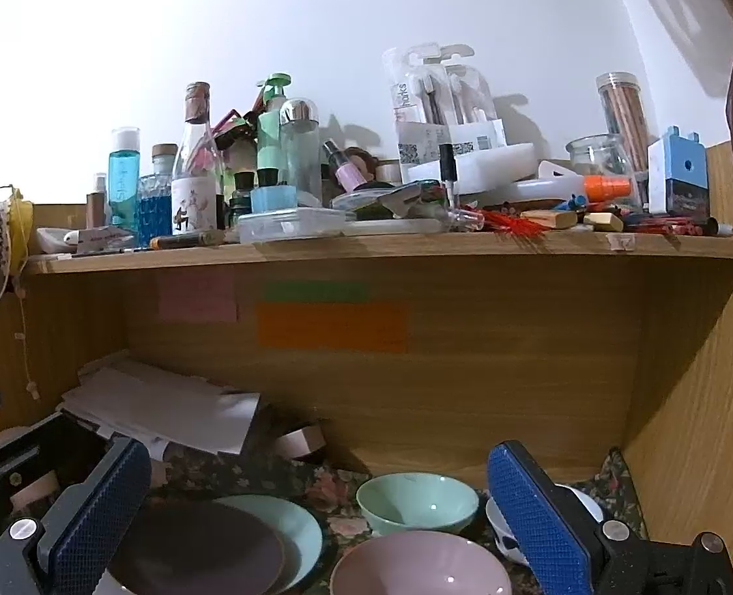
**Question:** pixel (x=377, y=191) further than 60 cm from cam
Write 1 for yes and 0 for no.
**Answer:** 0

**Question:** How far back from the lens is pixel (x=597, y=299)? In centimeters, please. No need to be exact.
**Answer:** 45

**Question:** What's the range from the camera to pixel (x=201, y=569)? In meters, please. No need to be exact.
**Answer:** 0.33

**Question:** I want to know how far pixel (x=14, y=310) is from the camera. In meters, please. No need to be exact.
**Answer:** 0.37

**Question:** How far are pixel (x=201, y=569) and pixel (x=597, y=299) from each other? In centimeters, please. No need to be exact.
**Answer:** 56

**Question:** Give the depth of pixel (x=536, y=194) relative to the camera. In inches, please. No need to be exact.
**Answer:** 12

